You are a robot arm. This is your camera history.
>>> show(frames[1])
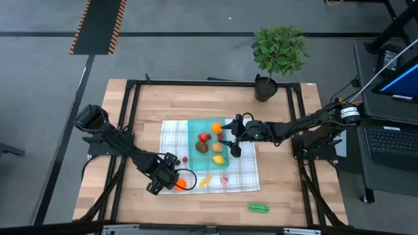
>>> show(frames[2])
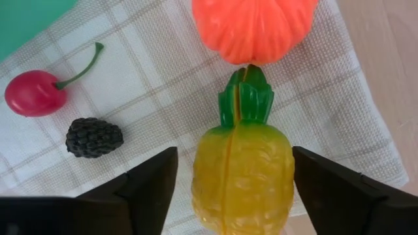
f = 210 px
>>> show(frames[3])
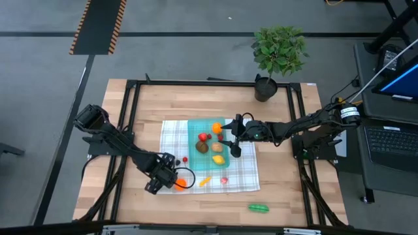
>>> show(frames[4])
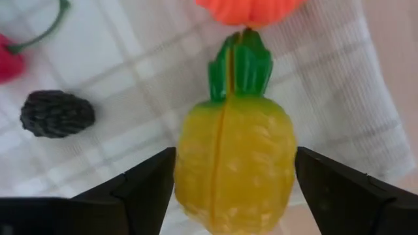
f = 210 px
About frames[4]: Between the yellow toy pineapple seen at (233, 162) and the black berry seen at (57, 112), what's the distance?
Approximately 0.078 metres.
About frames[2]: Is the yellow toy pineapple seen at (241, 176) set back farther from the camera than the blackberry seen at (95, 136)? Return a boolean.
False
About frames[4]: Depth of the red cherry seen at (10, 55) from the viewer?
The camera is 0.093 metres from the red cherry seen at (10, 55).
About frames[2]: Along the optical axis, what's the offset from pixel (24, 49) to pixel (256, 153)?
Approximately -0.037 metres.
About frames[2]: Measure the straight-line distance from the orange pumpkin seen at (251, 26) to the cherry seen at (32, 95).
Around 0.109 metres.
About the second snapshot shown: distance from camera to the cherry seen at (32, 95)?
0.104 metres from the camera.
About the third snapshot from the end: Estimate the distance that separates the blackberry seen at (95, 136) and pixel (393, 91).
Approximately 0.158 metres.
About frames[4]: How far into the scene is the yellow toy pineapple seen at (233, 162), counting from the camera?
It's about 0.072 metres away.
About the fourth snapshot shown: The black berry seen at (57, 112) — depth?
About 0.090 metres from the camera.
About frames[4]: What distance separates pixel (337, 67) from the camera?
About 0.093 metres.
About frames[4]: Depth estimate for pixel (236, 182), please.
Estimated at 0.072 metres.
